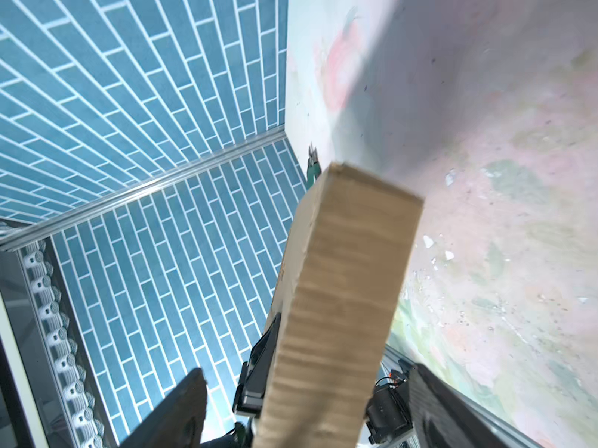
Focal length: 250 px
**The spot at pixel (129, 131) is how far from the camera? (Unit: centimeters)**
63.4 centimeters.

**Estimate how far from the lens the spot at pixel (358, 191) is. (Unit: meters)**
0.121 meters.

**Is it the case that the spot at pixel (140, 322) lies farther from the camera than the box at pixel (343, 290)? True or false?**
True.

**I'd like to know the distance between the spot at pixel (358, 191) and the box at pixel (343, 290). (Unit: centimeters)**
4.6 centimeters.

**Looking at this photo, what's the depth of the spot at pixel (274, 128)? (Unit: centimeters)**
92.5 centimeters.

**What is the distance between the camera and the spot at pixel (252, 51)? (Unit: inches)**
23.1 inches.

